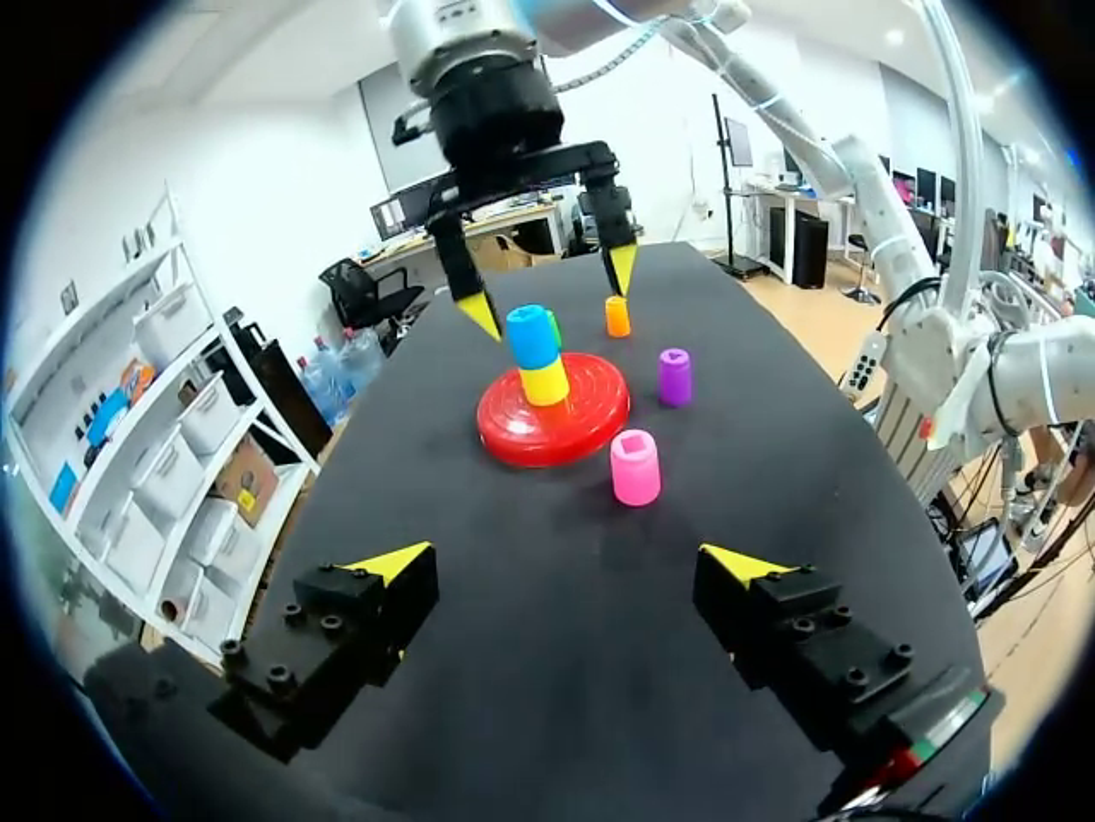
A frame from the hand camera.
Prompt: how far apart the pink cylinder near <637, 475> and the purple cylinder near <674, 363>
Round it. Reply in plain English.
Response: Just about 0.14 m.

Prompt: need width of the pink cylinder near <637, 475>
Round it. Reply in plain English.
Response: roughly 0.04 m

